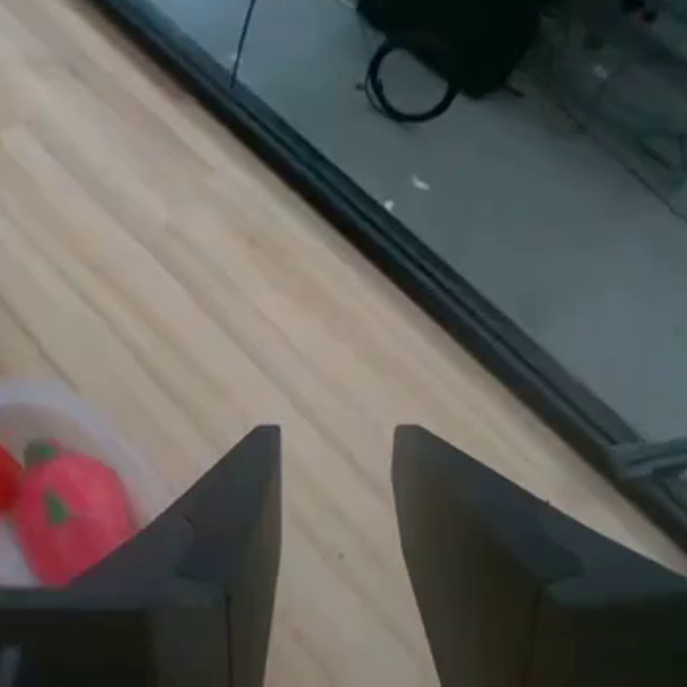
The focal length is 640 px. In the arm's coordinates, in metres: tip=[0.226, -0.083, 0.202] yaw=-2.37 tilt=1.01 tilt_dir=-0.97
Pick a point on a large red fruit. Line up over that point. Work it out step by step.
Large red fruit: at (74, 510)
Spot straight below the gripper: (182, 660)
Error right in the picture ≈ -0.054 m
Error up in the picture ≈ 0.046 m
Picture right, in the arm's axes = (cos(yaw), sin(yaw)) = (cos(-2.37), sin(-2.37)) = (-0.717, -0.697)
Picture up, in the arm's axes = (-sin(yaw), cos(yaw)) = (0.697, -0.717)
Move = error right × picture right + error up × picture up = -0.054 × (-0.717, -0.697) + 0.046 × (0.697, -0.717) = (0.071, 0.005) m
New position = tip + move = (0.226, -0.083) + (0.071, 0.005) = (0.297, -0.078) m
Distance to move = √(0.071² + 0.005²) = 0.071 m
Lined up before moving (within 0.02 m)? 0.071 ≥ 0.02, so no
